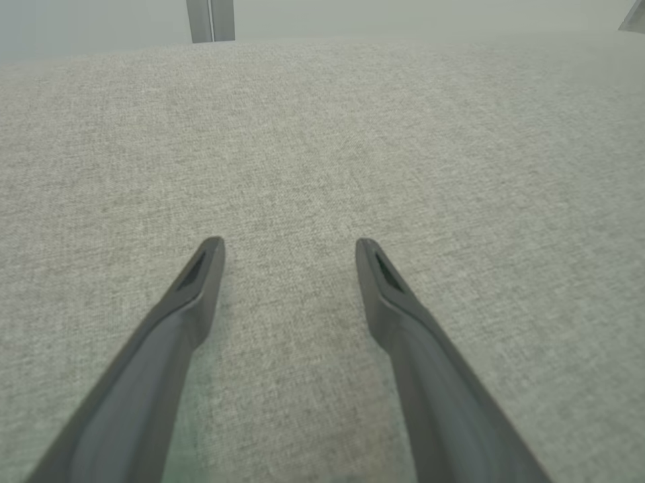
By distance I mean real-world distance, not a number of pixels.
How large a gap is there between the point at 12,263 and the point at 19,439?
0.190ft

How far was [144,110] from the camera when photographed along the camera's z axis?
0.162 metres

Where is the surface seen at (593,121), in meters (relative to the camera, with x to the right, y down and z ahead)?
(0.159, -0.071, 0.204)

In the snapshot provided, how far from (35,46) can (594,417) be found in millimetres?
692

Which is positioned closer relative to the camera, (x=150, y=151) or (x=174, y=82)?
(x=150, y=151)

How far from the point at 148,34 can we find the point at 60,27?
12.6 cm

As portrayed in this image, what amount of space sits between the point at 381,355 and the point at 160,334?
0.061m

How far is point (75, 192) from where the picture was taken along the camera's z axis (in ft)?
0.389

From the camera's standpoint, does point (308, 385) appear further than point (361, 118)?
No

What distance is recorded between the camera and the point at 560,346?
0.109 meters

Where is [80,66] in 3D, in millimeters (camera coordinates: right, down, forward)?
(-166, -121, 200)

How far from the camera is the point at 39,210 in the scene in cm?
11.1

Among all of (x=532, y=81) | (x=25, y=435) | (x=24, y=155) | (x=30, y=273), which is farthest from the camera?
(x=532, y=81)

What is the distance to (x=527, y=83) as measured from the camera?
0.233 metres

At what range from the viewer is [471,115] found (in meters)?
0.191

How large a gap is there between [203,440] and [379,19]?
70.8 centimetres

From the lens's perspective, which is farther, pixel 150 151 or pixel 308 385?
pixel 150 151

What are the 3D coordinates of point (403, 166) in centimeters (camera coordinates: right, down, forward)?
(3.6, -3.4, 15.3)

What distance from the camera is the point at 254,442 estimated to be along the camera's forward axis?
0.261 feet

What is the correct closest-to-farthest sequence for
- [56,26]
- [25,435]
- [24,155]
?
[25,435]
[24,155]
[56,26]

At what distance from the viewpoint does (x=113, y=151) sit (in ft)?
0.450

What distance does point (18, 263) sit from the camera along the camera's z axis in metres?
0.097

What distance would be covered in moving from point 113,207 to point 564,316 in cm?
16.2
